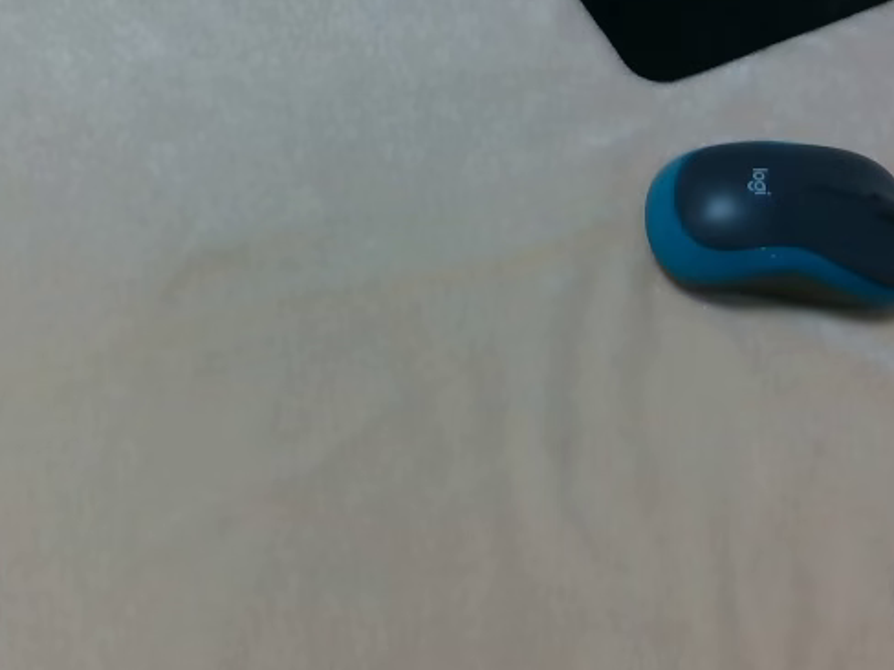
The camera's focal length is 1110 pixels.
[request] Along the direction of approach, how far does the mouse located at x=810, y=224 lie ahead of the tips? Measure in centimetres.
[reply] Around 24.6 centimetres forward.
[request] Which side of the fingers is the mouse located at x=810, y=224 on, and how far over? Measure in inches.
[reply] Around 5.3 inches to the right.
